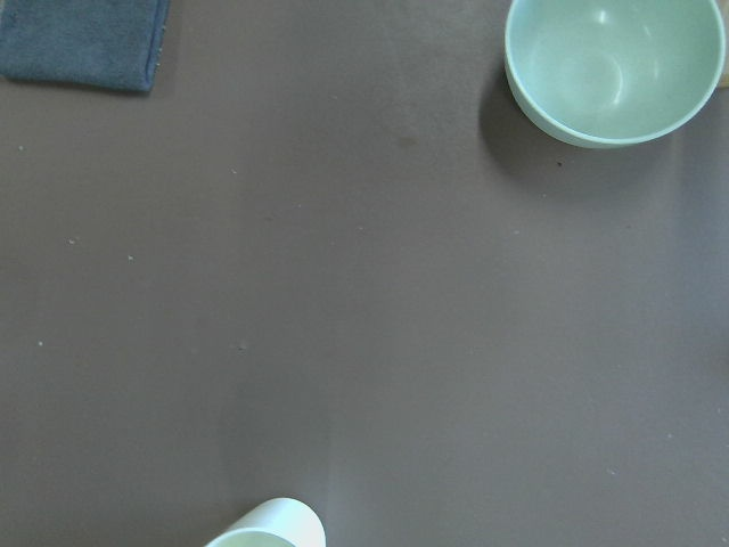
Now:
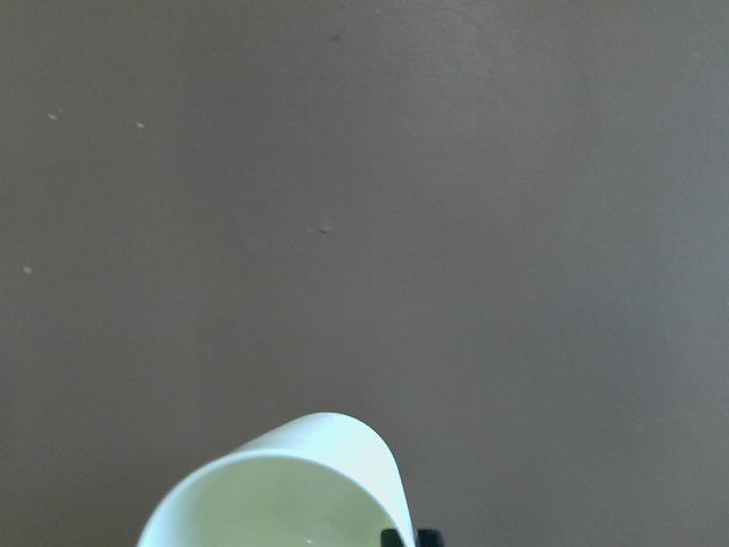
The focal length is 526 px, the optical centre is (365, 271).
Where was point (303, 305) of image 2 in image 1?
[220, 397]
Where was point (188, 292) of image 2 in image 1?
[146, 376]
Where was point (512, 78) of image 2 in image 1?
[379, 267]
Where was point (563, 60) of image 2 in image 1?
[413, 261]
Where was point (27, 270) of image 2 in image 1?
[40, 343]
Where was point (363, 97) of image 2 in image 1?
[281, 263]
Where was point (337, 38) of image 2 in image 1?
[270, 219]
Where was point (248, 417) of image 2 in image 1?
[173, 465]
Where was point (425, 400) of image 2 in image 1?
[288, 471]
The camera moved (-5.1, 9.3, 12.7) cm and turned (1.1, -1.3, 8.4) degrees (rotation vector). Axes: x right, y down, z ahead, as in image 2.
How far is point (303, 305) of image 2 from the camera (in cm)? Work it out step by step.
In image 1: (220, 397)
Lens distortion: small
Without the rotation = (220, 397) rotated by (-1.1, 1.3, -8.4) degrees = (253, 426)
Disparity in y = 426 − 305 = 121 px
Pixels from centre = 426 − 271 = 155 px
Depth = (focal length × move down − pixels from centre × move ahead) / disparity = (526 × 9.3 − 155 × 12.7) / 121 = (4891.8 − 1968.5) / 121 = 2923.3 / 121 = 24.2 cm
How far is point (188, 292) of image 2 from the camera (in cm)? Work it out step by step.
In image 1: (146, 376)
Lens distortion: small
Without the rotation = (146, 376) rotated by (-1.1, 1.3, -8.4) degrees = (177, 415)
Disparity in y = 415 − 292 = 123 px
Pixels from centre = 415 − 271 = 144 px
Depth = (focal length × move down − pixels from centre × move ahead) / disparity = (526 × 9.3 − 144 × 12.7) / 123 = (4891.8 − 1828.8) / 123 = 3063 / 123 = 24.9 cm
